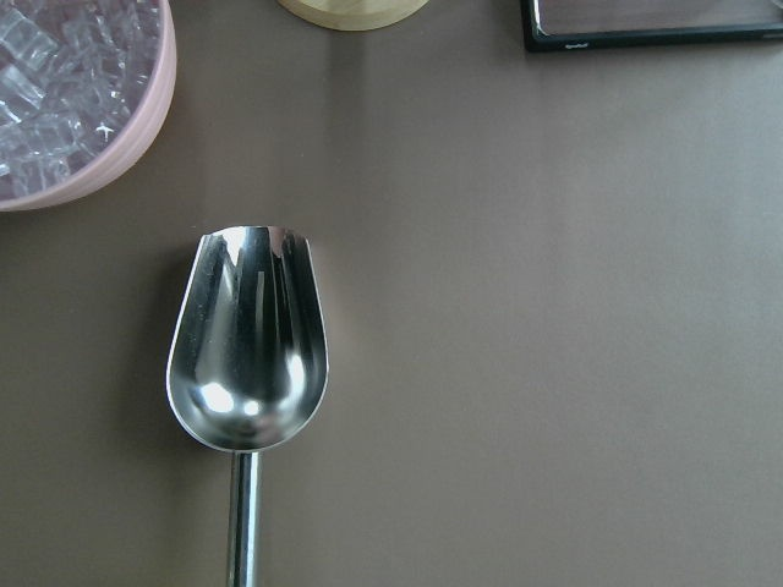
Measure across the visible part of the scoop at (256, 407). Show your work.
Real size ≈ 8.9 cm
Edge pixels: (166, 385), (307, 420)
Size in the image = sqrt((307 - 166)^2 + (420 - 385)^2) = 145 px
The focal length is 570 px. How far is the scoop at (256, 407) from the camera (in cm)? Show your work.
Depth = focal length * real size / size in the image = 570 * 8.9 / 145 = 35.0 cm
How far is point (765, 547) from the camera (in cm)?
39.6
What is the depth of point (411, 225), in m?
0.399
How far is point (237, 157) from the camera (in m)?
0.397
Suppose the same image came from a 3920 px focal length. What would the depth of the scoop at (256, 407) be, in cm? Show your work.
Depth = focal length * real size / size in the image = 3920 * 8.9 / 145 = 240.6 cm
